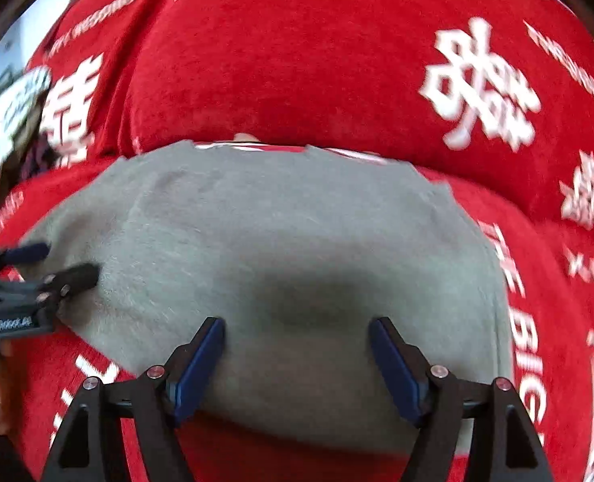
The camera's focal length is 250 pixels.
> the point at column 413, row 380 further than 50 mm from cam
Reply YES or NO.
YES
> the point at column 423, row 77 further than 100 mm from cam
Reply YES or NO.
YES
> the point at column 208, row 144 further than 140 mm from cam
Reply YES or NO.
YES
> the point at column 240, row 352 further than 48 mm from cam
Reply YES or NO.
YES
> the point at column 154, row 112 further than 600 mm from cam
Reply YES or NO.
NO
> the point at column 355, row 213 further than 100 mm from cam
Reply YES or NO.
YES
